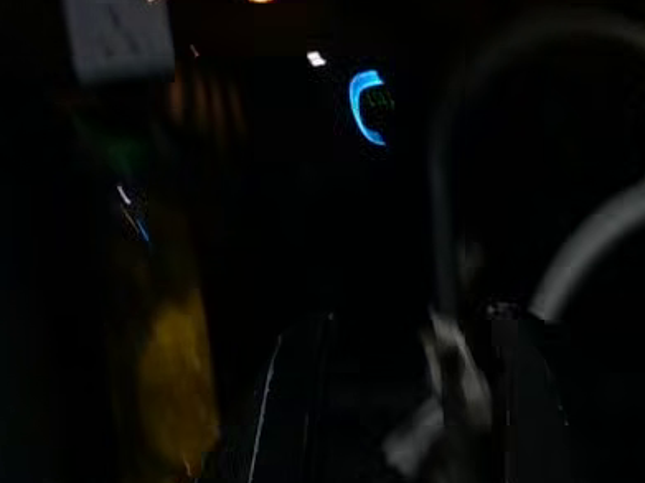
the spot at pixel (187,350) depth = 19.1 inches
the spot at pixel (510,462) distance to camera = 3.7 inches
nearest to cam (the spot at pixel (307,455)|the spot at pixel (145,155)) = the spot at pixel (307,455)
range to the spot at pixel (132,159) = 18.4 inches
distance camera to the spot at pixel (73,0) = 20.5 inches
